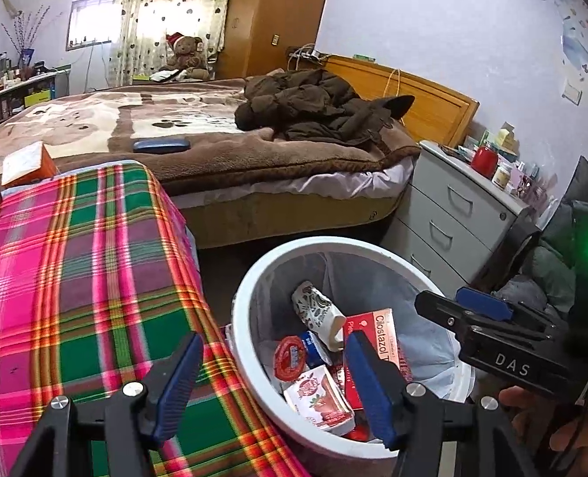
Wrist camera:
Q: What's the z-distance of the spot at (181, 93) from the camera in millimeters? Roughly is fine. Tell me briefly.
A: The spot at (181, 93) sits about 1226 mm away.
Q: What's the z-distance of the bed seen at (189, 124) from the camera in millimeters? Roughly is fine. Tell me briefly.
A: The bed seen at (189, 124) sits about 795 mm away.
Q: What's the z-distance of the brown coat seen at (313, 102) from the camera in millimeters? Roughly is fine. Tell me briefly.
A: The brown coat seen at (313, 102) sits about 814 mm away.
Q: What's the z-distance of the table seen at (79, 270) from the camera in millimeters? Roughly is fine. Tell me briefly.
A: The table seen at (79, 270) sits about 191 mm away.
